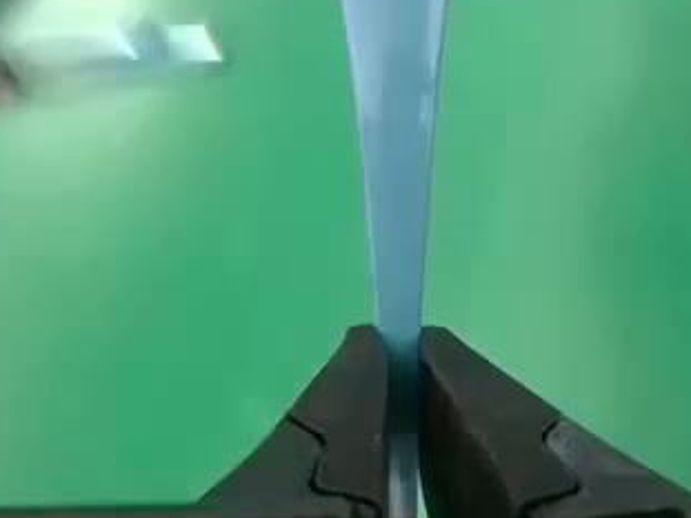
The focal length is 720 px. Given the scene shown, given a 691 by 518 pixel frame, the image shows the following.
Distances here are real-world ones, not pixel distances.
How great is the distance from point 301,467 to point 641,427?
0.17 meters

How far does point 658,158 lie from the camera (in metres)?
0.26

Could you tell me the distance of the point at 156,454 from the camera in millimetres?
252

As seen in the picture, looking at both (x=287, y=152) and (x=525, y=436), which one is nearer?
(x=525, y=436)

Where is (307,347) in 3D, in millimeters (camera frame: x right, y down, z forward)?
(-14, 31, 257)

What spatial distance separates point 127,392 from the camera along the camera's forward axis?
0.889ft

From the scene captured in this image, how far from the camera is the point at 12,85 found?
420mm

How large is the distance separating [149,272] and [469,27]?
7.04 inches

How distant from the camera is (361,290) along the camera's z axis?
0.866 ft

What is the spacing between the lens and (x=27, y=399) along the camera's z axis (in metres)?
0.28

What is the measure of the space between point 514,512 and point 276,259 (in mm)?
228

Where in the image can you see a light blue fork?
[394, 96]

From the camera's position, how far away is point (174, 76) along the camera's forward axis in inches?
14.70

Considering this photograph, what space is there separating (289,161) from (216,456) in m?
0.13

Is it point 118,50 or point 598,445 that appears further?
point 118,50

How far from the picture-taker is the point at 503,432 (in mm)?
72

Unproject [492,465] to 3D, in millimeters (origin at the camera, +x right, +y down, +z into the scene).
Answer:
(13, 19, 67)

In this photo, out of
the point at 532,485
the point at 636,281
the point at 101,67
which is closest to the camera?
the point at 532,485
